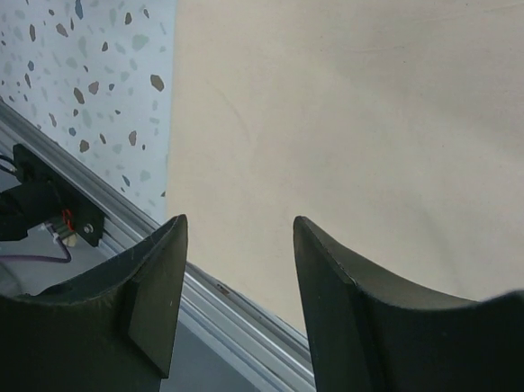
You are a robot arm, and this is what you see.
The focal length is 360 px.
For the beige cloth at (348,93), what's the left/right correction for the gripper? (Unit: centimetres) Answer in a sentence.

The lateral shift required before the jaws line up with the beige cloth at (348,93) is 7.5 centimetres to the right.

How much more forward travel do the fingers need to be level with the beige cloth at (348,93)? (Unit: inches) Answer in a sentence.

The approach depth from the fingertips to the beige cloth at (348,93) is about 4.9 inches.

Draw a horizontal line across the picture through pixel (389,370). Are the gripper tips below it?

No.

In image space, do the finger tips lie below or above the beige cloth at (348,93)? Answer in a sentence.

In the shot, the finger tips are below the beige cloth at (348,93).

